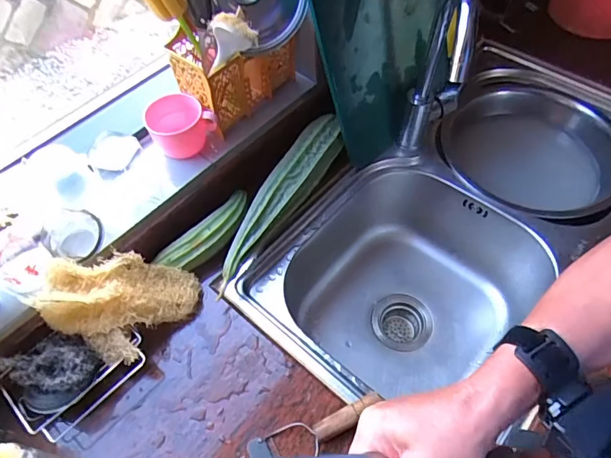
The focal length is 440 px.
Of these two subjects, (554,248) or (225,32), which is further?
(554,248)

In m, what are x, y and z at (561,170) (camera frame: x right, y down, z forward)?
(0.463, -0.106, 0.791)

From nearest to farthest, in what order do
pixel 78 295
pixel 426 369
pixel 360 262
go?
1. pixel 78 295
2. pixel 426 369
3. pixel 360 262

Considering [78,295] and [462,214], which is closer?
[78,295]

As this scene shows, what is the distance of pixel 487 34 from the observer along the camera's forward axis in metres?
0.933

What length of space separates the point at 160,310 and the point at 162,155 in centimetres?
23.2

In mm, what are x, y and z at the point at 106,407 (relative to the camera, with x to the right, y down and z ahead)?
(-259, 233, 569)

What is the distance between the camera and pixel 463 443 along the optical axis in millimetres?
308

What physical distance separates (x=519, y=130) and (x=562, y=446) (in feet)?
2.219

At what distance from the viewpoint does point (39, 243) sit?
21.95 inches

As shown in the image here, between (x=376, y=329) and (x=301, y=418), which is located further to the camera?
(x=376, y=329)

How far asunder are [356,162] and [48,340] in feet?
1.689

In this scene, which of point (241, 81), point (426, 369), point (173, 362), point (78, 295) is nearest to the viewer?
point (78, 295)

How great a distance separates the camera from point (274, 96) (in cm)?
72.7

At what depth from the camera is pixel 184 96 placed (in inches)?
25.64

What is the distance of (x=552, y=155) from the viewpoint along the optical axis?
2.657 feet

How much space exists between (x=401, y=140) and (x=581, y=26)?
441 millimetres

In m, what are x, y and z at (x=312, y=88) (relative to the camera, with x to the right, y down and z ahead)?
(0.012, -0.241, 0.746)

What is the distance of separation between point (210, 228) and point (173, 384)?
216mm

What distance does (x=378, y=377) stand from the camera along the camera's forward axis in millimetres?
748

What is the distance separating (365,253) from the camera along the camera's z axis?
2.814 feet

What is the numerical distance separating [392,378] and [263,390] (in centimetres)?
29.2

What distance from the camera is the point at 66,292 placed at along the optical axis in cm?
52.4
